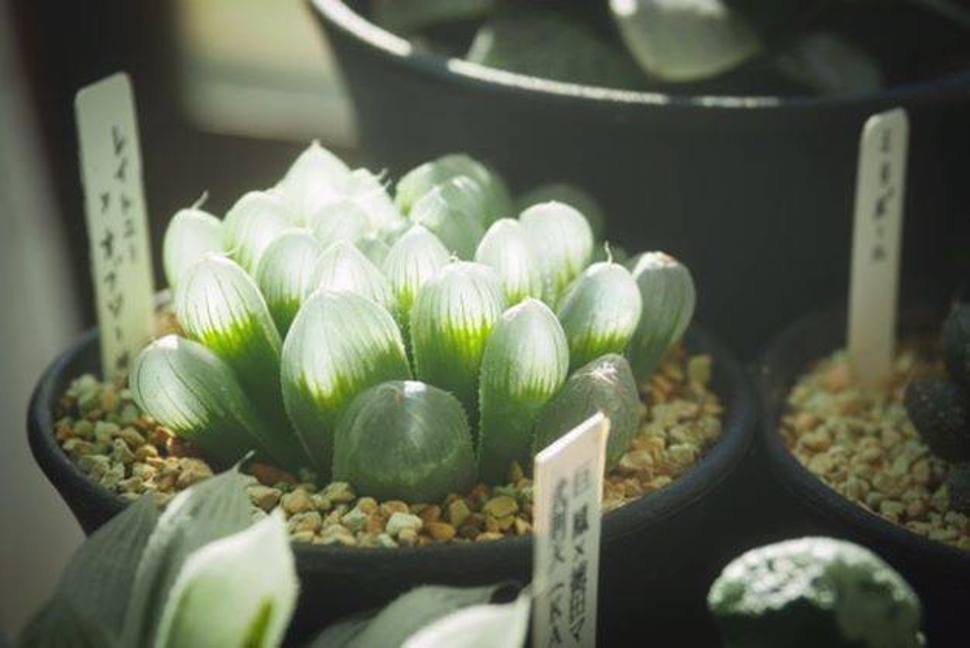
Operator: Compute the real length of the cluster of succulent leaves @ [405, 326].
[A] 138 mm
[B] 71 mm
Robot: B
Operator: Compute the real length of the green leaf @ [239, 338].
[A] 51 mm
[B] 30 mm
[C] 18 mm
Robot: B
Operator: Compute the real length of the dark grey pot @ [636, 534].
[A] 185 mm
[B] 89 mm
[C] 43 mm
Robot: B
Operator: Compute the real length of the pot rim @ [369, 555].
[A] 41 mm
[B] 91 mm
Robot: B
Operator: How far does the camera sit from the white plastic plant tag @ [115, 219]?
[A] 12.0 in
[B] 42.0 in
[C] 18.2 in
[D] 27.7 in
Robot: A
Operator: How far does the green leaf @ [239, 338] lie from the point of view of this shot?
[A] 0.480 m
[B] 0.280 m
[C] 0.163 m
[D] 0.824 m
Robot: B
